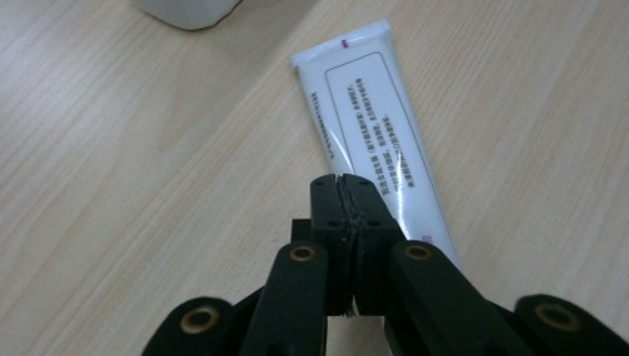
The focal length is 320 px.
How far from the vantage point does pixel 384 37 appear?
0.478 ft

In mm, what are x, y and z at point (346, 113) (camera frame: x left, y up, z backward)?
(-13, 27, -136)

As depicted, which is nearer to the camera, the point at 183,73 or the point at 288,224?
the point at 288,224

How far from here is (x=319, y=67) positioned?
14.5 cm

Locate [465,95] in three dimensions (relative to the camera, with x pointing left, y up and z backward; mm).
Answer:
(-64, 35, -137)

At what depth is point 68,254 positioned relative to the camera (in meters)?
0.134

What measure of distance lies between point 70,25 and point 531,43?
236 millimetres

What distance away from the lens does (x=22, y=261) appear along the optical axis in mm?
135

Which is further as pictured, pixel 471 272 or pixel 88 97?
pixel 88 97

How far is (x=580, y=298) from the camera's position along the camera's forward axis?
109 millimetres

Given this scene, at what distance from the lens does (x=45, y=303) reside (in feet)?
0.420

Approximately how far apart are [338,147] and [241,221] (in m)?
0.050

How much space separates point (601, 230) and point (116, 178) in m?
0.194

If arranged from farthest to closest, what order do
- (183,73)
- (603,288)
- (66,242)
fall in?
(183,73), (66,242), (603,288)

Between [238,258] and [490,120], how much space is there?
0.117m

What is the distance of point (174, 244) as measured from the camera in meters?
0.130

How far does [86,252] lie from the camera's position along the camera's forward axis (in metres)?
0.133
